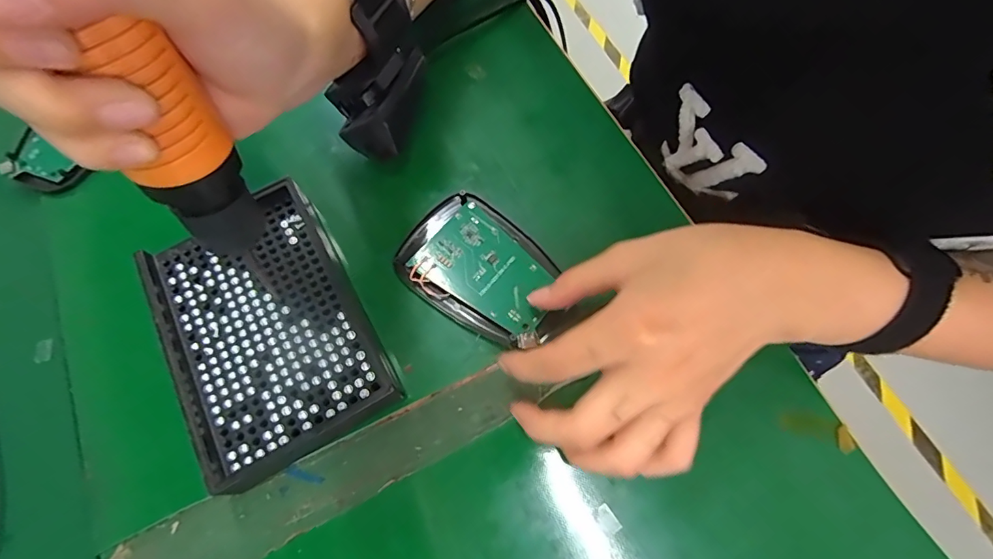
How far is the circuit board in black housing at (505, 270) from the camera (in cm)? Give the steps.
Endpoints: (421, 220), (562, 332)
Actual span ≈ 9.8 cm
Apparent span = √((562 − 421)² + (332 − 220)²) = 180 px
Focal length ≈ 470 px
Distance from the camera = focal length × actual span / apparent span = 470 × 9.8 / 180 = 25.6 cm
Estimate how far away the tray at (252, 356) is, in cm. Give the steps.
Endpoints: (140, 251), (253, 487)
Actual span ≈ 13.7 cm
Apparent span = √((253 − 140)² + (487 − 251)²) = 262 px
Distance from the camera = focal length × actual span / apparent span = 470 × 13.7 / 262 = 24.6 cm
